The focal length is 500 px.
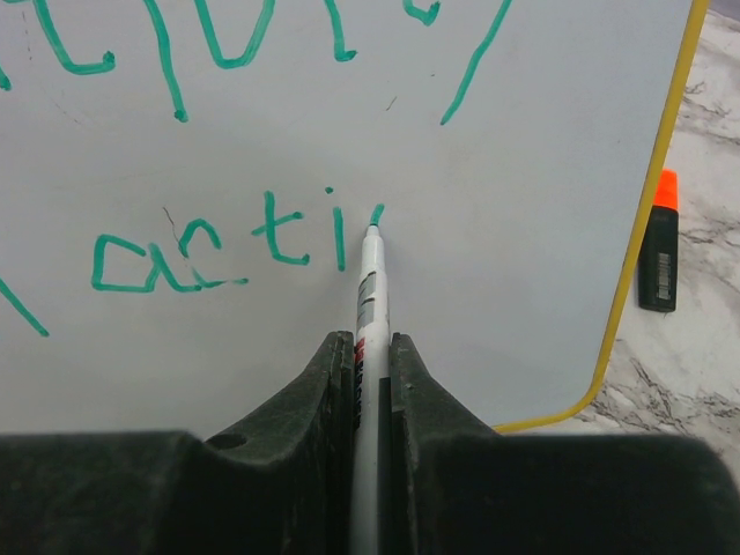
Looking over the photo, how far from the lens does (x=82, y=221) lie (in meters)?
0.176

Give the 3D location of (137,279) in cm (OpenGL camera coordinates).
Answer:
(-8.7, -0.1, -19.0)

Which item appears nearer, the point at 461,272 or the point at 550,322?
the point at 461,272

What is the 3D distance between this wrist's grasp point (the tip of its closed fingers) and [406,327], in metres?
0.075

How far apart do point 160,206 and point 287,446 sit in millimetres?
133

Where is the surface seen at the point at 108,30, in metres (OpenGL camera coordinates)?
(-0.075, 0.071, -0.147)

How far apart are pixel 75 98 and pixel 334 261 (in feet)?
0.327

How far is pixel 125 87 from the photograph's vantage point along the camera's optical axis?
15.6 centimetres

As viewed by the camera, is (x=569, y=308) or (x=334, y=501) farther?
(x=569, y=308)

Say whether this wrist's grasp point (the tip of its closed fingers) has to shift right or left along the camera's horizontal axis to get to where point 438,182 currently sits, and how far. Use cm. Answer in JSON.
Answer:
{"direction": "right", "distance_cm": 2.4}

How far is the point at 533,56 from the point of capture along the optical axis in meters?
0.167

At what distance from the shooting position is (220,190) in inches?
6.97

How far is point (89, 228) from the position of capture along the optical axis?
178mm

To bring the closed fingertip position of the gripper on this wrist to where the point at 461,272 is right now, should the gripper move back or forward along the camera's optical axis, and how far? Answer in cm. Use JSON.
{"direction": "forward", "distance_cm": 6.2}

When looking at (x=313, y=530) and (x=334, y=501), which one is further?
(x=334, y=501)

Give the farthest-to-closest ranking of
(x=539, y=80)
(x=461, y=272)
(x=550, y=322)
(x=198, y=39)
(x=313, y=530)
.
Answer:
(x=550, y=322) → (x=461, y=272) → (x=539, y=80) → (x=198, y=39) → (x=313, y=530)

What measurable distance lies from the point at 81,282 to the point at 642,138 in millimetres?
219

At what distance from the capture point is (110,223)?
178 millimetres

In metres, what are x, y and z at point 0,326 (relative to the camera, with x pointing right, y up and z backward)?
(-0.138, -0.018, -0.192)

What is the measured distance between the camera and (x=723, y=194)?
0.367 meters

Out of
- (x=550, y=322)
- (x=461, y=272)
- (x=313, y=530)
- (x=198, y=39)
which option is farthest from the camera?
(x=550, y=322)

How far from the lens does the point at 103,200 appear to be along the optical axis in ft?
0.568

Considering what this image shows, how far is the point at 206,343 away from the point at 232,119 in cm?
9.4

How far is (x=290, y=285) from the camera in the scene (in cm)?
20.2

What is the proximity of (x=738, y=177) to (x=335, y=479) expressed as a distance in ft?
1.384

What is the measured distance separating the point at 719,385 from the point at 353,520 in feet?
1.048

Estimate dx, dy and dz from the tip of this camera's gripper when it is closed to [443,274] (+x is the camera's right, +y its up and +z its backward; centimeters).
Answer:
(2.9, 2.1, -6.1)
